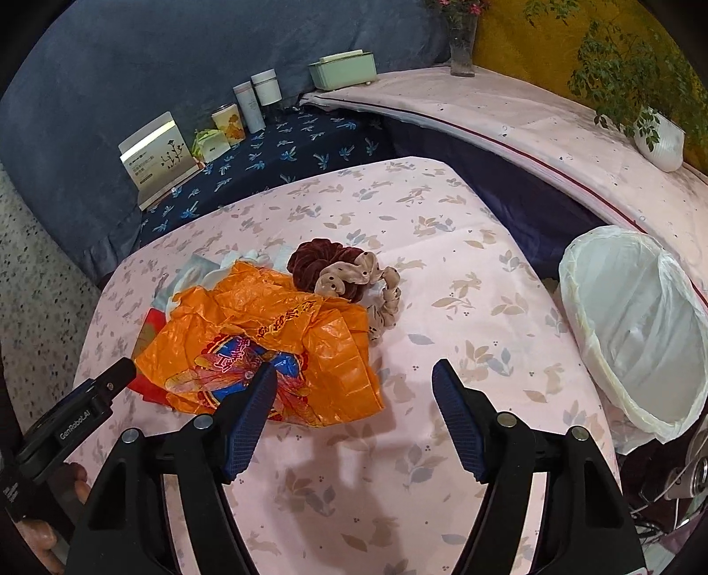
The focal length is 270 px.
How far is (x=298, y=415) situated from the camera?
0.134 meters

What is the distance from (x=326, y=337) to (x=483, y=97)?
2.352 feet

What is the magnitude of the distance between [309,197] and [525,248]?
546mm

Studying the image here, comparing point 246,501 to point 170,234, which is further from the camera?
point 170,234

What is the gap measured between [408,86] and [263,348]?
823mm

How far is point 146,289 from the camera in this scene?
13.10 inches

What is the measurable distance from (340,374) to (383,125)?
29.95 inches

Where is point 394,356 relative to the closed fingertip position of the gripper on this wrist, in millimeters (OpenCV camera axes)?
(29, 9, 79)

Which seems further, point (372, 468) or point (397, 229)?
point (397, 229)

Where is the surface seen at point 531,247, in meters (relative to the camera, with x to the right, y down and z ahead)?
(0.436, -0.124, 0.574)

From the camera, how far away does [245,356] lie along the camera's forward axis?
156 millimetres

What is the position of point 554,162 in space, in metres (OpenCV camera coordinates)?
(0.286, -0.195, 0.281)

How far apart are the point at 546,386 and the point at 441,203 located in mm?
230

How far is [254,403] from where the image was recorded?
0.087 m

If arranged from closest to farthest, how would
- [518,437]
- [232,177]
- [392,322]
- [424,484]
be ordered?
1. [518,437]
2. [424,484]
3. [392,322]
4. [232,177]

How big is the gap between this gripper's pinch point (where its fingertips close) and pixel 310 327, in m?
0.034

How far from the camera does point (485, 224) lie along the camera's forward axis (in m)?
0.269

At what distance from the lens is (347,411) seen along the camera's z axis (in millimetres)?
125

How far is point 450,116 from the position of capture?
402 mm

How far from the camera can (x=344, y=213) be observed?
327mm

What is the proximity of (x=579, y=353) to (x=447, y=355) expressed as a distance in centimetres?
11.8

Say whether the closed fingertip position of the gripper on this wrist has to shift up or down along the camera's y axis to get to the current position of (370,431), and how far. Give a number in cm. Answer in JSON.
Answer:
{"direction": "down", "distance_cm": 5.8}

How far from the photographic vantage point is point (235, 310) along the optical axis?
6.70 inches

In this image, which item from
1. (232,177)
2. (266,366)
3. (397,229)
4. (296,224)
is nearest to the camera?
(266,366)

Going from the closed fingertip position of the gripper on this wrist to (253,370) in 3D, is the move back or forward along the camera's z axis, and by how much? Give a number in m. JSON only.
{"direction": "forward", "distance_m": 0.019}

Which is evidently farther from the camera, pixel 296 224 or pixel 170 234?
pixel 170 234

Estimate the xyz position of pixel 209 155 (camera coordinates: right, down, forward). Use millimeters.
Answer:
(-445, -430, 667)
